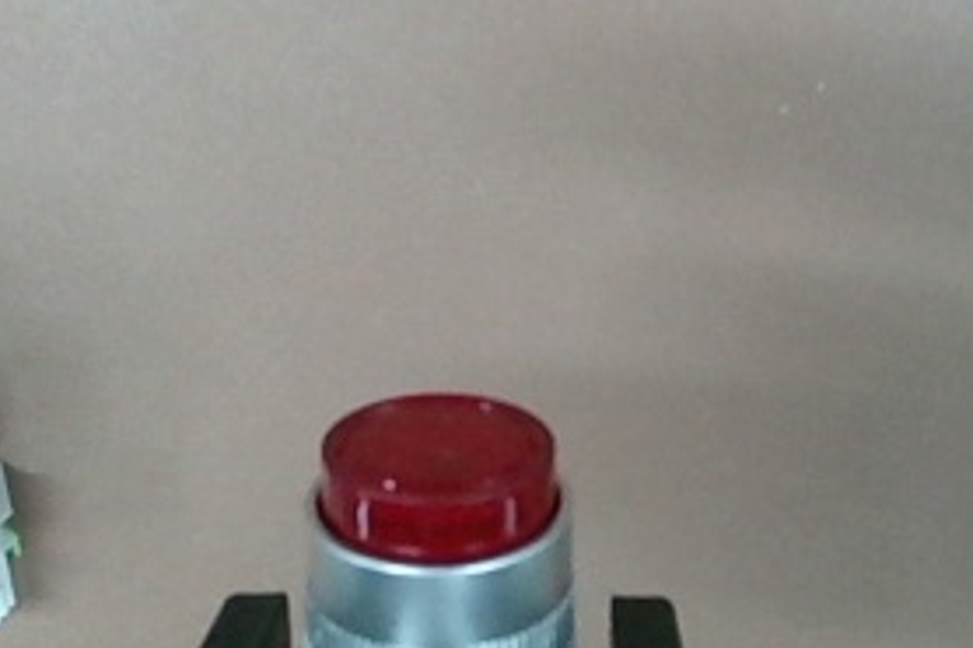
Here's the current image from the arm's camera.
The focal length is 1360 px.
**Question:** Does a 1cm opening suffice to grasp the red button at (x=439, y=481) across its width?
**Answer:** no

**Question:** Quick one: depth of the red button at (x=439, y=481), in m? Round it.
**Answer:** 0.13m from the camera.

